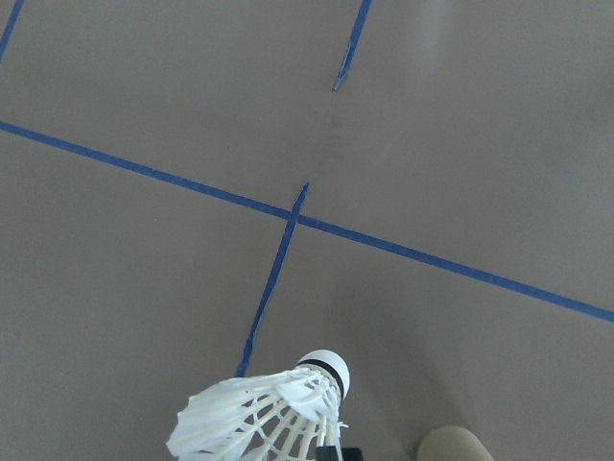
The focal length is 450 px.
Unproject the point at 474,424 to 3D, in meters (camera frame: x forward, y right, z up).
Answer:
(0.441, 0.164, -0.182)

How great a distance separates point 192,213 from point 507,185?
0.331 meters

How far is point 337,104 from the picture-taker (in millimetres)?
484

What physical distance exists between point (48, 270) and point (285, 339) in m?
0.276

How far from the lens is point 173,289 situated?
1.591 ft

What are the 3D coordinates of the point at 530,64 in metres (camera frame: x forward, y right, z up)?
(0.467, 0.231, 0.181)

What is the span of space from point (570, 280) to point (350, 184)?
0.777ft

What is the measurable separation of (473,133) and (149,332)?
15.76 inches

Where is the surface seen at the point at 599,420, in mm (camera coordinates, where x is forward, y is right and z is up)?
(430, 280, -173)

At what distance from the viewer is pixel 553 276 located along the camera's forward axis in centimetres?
44.6

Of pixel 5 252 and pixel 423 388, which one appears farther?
pixel 5 252

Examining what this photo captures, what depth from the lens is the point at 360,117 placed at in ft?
1.575

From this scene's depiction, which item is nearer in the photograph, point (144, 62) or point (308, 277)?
point (308, 277)

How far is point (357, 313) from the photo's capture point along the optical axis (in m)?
0.463

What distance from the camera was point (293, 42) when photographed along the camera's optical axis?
0.495m

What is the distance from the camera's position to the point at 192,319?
48.0cm

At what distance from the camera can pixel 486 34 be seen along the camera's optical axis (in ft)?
1.556

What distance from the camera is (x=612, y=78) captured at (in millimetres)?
457

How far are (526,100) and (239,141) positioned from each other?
303mm

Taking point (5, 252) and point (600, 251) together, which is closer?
point (600, 251)

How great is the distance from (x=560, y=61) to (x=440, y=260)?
0.788 ft
